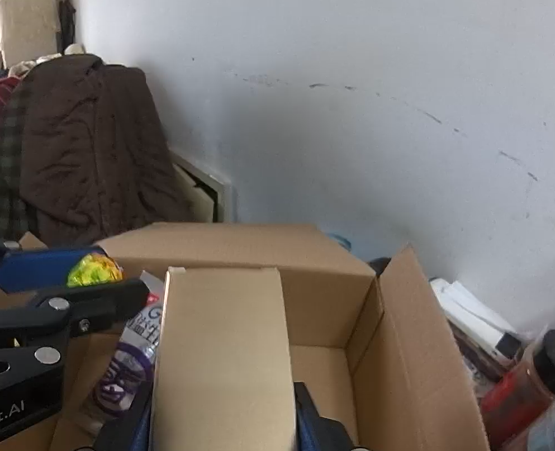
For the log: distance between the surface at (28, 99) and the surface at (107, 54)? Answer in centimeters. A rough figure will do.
Estimated: 117 cm.
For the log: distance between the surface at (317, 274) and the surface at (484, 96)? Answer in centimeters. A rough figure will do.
Estimated: 29 cm.
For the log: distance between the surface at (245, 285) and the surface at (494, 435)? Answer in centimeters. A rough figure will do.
Estimated: 27 cm.
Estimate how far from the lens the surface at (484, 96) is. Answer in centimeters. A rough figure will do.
Its depth is about 31 cm.
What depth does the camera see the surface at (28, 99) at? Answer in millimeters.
Estimated at 519 mm.
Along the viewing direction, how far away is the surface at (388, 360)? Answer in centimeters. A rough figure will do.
Maybe 20 cm.
